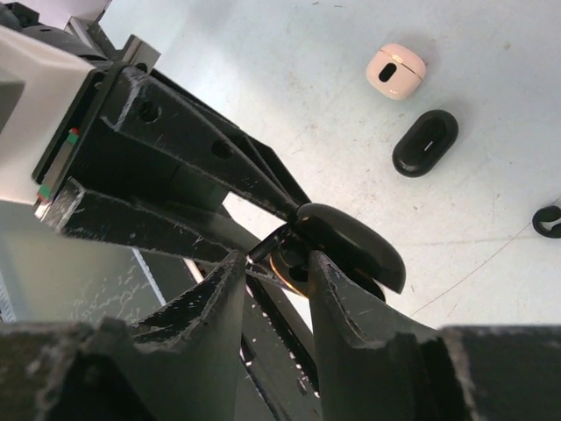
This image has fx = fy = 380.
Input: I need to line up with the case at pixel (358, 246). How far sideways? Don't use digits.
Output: three centimetres right
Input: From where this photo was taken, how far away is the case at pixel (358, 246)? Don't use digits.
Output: fourteen centimetres
